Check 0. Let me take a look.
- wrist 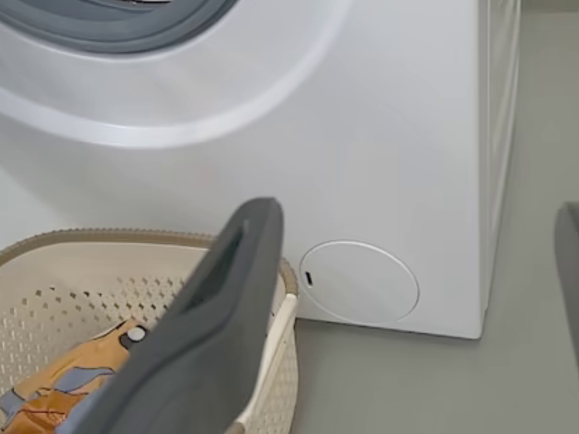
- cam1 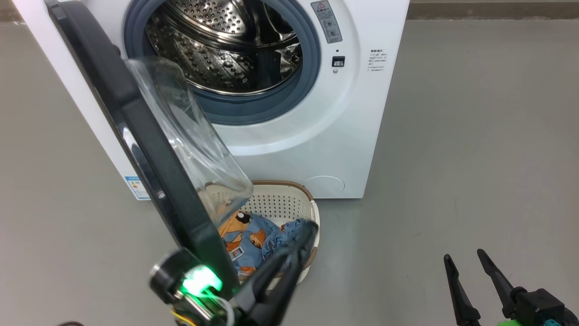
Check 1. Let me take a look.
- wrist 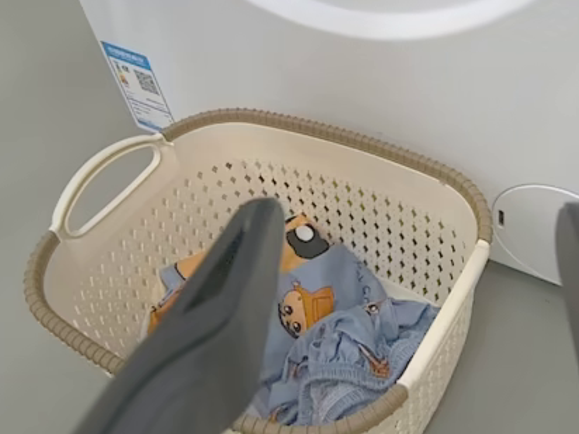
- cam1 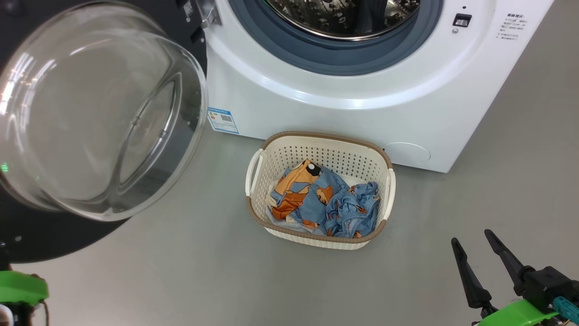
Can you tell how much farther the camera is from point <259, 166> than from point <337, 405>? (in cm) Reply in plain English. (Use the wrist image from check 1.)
Taking point <337, 405> as the reference, point <259, 166> is farther away by 15.0 cm.
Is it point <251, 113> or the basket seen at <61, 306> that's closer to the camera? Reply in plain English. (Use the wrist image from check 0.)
Looking at point <251, 113> and the basket seen at <61, 306>, what sits nearer the lens is point <251, 113>.
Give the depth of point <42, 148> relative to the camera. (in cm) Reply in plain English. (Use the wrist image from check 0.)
Point <42, 148> is at a depth of 60.8 cm.
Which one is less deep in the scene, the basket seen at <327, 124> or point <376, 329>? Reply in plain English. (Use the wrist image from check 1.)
Between the basket seen at <327, 124> and point <376, 329>, the one closer to the camera is point <376, 329>.
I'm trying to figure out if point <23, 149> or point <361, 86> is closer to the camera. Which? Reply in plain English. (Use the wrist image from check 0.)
Of point <23, 149> and point <361, 86>, the shallower in depth is point <361, 86>.
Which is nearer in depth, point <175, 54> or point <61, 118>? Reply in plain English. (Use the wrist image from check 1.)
From the camera's viewpoint, the closer of point <175, 54> and point <61, 118> is point <175, 54>.
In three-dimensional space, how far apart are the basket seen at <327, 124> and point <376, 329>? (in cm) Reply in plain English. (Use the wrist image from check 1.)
Point <376, 329> lies at a distance from the basket seen at <327, 124> of about 16.5 cm.
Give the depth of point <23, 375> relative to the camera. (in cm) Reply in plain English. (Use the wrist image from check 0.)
Judging by eye, point <23, 375> is 63.4 cm from the camera.
